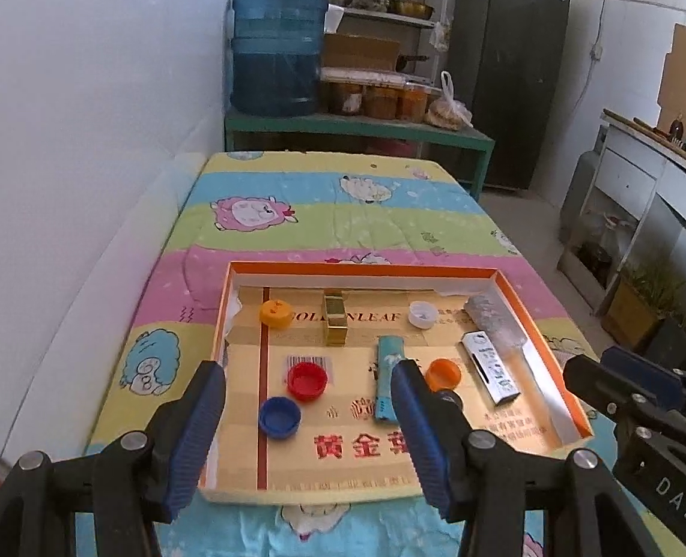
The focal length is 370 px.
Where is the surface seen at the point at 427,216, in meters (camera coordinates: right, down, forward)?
(0.133, -0.095, 0.563)

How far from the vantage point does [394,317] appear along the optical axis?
367 mm

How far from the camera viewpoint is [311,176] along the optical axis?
638 millimetres

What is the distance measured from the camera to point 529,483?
6.7 centimetres

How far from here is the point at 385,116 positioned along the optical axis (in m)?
1.036

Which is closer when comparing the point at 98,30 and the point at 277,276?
the point at 98,30

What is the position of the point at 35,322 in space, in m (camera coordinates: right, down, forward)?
(-0.188, 0.029, 0.168)

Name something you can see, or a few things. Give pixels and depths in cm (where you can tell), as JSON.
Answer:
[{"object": "tray", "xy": [525, 373], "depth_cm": 32.4}, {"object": "green bench", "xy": [357, 132], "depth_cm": 98.5}, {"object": "blue water jug", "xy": [277, 48]}]

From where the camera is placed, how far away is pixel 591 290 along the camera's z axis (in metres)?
1.313

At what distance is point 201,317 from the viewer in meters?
0.334

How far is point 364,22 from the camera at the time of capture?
181.5 cm

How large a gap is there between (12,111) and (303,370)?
274mm

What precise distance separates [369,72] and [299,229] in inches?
29.63

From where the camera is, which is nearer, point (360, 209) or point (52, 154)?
point (52, 154)

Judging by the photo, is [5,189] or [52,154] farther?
[52,154]

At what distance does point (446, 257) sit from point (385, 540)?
1.170 feet

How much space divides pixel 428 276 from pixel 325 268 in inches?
4.50

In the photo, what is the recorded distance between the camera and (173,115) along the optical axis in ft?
1.441
